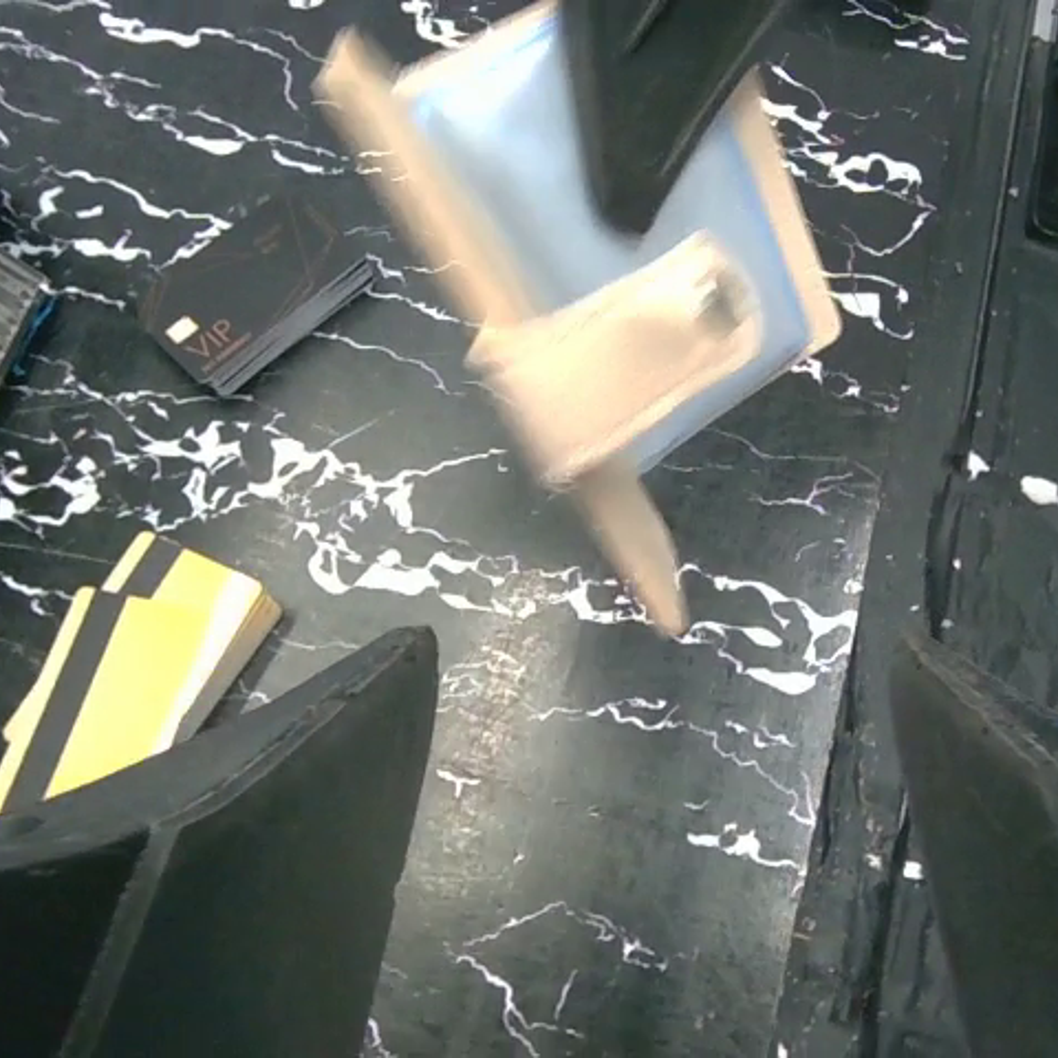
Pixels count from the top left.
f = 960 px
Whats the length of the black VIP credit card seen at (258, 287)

It comes to about 88 mm.

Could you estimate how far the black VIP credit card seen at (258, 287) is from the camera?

It's 402 mm away.

